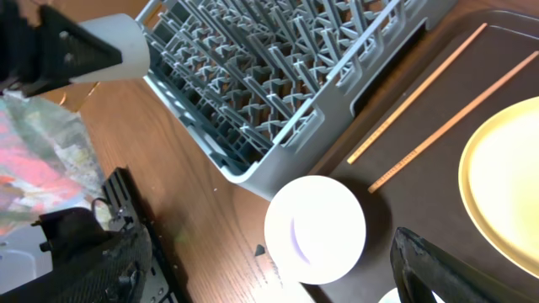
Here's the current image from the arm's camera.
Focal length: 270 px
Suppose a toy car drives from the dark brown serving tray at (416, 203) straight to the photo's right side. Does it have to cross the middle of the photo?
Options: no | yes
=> no
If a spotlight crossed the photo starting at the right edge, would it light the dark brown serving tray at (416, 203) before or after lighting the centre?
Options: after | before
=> before
